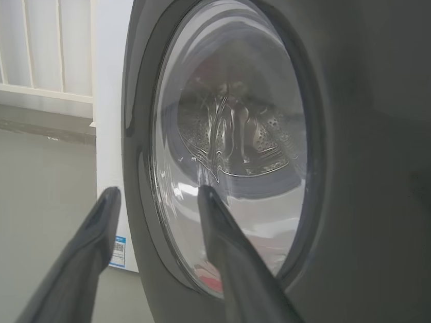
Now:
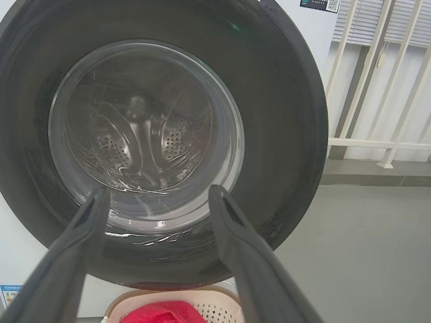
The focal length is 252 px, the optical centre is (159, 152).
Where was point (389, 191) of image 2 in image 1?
out of view
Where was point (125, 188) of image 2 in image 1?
[227, 165]
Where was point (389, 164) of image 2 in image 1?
out of view
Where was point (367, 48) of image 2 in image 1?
out of view
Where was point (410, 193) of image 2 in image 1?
out of view
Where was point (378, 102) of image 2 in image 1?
out of view
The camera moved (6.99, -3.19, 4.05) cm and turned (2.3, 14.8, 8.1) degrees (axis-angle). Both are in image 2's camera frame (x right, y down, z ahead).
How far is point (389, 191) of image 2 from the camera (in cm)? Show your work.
Same point in image 1: out of view, so can't triangulate
Depth by eye ≈ 132.8 cm
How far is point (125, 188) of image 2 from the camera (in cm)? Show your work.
Same point in image 1: (227, 165)
Lens distortion: small
Corrected for the turn = (227, 165) rotated by (-2.3, -14.8, -8.1) degrees = (162, 170)
Disparity in x = 162 - 125 = 37 px
Pixels from centre = 162 - 159 = 3 px
Depth = (focal length · move right - pixels from centre · move ahead) / disparity = (252 · 6.99 - 3 · 4.05) / 37 = (1761.48 - 12.15) / 37 = 1749.33 / 37 = 47.3 cm
